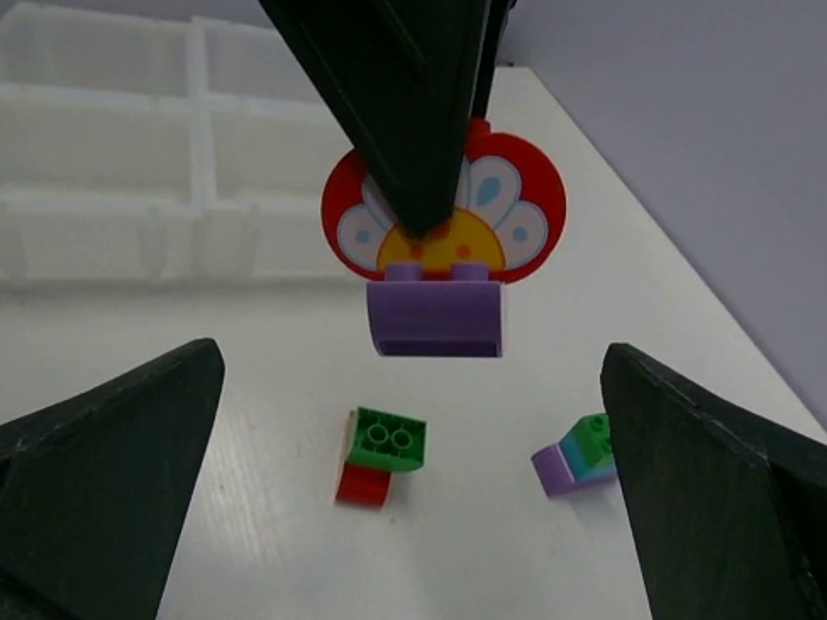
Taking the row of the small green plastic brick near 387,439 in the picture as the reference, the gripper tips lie above it.
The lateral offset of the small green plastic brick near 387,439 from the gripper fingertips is 0.02 m to the left.
